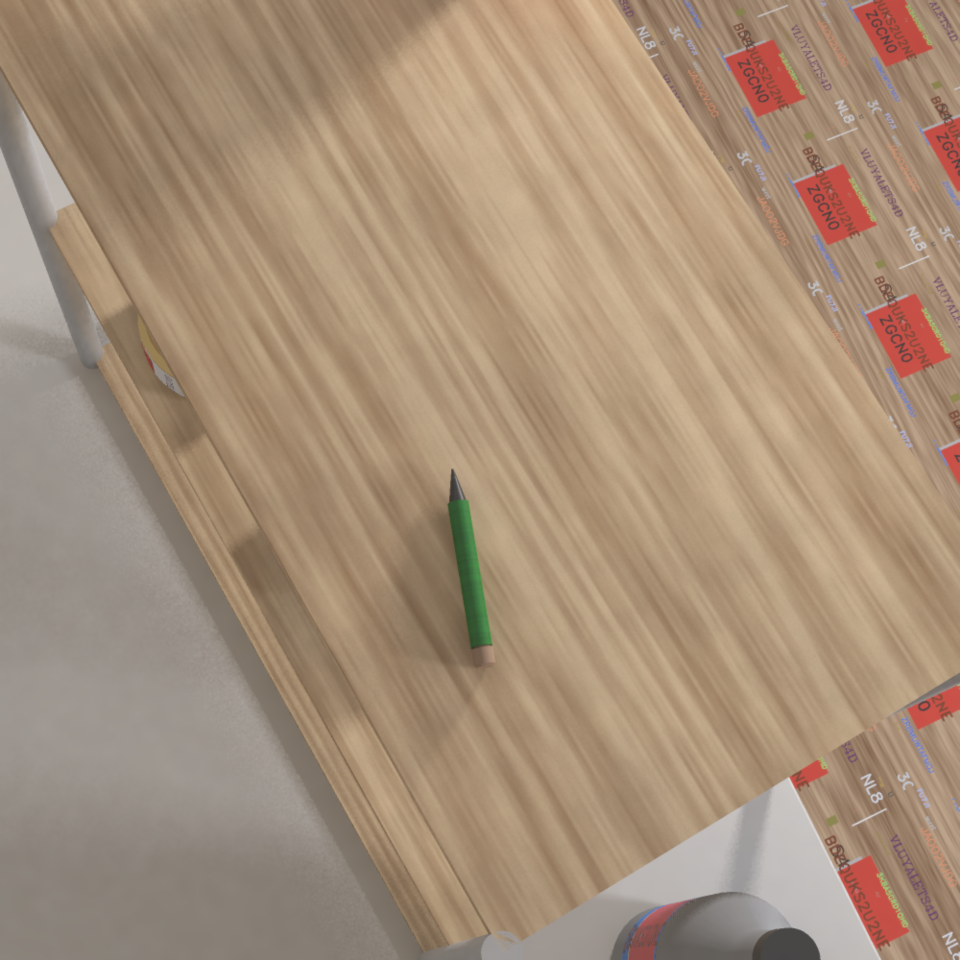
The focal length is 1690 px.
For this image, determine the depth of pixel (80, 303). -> 108.9 cm
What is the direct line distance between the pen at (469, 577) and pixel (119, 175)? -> 24.0 cm
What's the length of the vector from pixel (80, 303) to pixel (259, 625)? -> 24.4 cm
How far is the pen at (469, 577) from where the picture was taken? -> 70.7 cm
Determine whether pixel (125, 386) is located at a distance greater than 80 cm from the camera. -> yes
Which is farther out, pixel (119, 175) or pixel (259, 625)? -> pixel (259, 625)
